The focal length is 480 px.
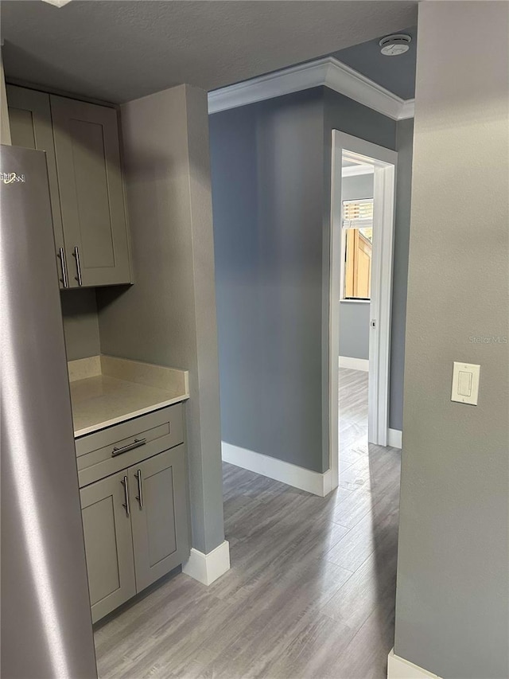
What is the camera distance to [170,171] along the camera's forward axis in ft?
6.98

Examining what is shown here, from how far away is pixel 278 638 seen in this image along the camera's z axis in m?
2.02

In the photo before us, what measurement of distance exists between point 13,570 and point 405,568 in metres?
1.24

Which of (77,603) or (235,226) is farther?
(235,226)

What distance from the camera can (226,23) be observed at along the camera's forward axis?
1.49 m

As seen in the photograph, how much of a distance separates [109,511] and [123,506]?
0.22 ft

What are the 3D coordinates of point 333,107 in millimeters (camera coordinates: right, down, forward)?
(458, -1339, 2783)

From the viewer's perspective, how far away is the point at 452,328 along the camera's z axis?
147 centimetres

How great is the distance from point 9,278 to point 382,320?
294 centimetres

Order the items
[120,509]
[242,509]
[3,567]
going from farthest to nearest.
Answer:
[242,509] → [120,509] → [3,567]

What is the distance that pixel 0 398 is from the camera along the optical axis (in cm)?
119

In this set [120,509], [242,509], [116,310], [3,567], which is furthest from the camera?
[242,509]

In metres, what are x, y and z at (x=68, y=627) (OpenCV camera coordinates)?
(-0.54, 0.83, 1.39)

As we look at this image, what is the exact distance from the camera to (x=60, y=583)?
1352mm

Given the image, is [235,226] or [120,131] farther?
[235,226]

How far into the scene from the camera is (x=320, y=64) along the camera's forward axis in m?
2.59

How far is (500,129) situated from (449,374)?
0.71 meters

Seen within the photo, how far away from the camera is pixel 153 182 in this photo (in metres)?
2.20

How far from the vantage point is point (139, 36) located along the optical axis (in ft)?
5.12

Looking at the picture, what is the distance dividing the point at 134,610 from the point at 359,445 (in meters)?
2.26

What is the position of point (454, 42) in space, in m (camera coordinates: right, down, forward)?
(0.56, -0.83, 1.35)

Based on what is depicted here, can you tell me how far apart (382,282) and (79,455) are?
257cm
